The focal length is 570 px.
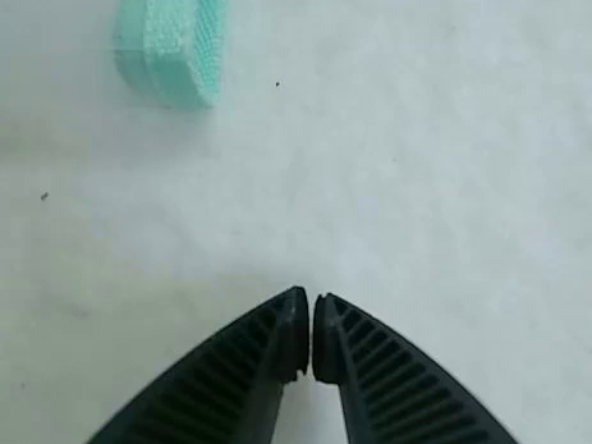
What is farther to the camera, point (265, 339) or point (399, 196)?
point (399, 196)

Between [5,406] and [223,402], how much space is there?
3.37 inches

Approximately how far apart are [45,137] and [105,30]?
3.3 centimetres

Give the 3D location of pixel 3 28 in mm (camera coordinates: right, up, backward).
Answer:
(-79, 52, -166)

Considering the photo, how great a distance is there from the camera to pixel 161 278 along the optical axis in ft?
0.520

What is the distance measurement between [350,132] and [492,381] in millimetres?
80

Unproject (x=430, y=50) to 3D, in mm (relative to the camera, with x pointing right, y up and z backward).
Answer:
(39, 50, -167)

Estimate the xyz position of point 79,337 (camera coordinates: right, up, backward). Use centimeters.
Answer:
(-5.6, -3.0, -15.7)

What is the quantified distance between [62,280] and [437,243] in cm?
10.2

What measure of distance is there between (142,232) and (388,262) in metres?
0.067

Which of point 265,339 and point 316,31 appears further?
point 316,31

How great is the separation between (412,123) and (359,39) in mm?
29

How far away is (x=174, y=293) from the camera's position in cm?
15.8

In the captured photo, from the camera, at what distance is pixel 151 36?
0.460ft

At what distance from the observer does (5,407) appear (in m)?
0.154

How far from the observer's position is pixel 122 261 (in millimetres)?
160

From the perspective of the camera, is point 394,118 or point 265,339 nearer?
point 265,339

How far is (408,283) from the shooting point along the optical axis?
15.7 cm

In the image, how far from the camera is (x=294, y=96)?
0.543ft

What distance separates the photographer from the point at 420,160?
6.40 inches

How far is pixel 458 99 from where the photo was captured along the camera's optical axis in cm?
16.5
